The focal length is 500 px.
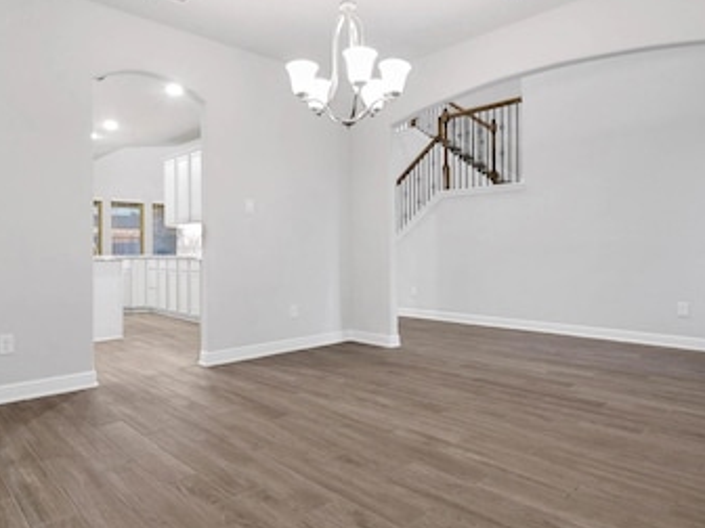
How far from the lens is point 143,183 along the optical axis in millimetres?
9442

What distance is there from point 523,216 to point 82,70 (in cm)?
500

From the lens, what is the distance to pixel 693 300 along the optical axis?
5099 mm

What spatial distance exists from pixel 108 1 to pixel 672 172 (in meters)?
5.40

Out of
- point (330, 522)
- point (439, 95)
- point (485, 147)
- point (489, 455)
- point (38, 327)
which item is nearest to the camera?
point (330, 522)

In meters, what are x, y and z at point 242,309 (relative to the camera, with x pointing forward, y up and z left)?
(4.57, -0.40, 1.00)

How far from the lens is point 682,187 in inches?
202

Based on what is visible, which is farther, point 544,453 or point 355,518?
point 544,453

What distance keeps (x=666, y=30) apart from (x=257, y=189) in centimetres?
335

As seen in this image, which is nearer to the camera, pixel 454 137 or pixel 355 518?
pixel 355 518

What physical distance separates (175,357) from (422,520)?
11.1 feet

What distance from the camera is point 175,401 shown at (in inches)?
131

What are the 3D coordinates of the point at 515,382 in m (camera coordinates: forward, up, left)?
(3.80, -0.87, -1.21)

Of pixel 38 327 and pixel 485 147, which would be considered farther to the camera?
pixel 485 147

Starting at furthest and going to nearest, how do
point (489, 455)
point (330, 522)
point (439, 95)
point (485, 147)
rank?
point (485, 147) → point (439, 95) → point (489, 455) → point (330, 522)

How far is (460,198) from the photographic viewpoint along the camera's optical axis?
22.8 feet

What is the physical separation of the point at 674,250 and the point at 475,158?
320cm

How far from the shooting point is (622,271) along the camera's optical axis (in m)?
5.53

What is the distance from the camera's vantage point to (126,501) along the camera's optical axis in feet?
6.55

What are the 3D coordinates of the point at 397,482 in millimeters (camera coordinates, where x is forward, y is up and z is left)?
(2167, -923, -190)

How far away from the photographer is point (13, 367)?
3285 millimetres

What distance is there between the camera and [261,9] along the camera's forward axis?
3.75m

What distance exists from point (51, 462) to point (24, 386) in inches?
48.8
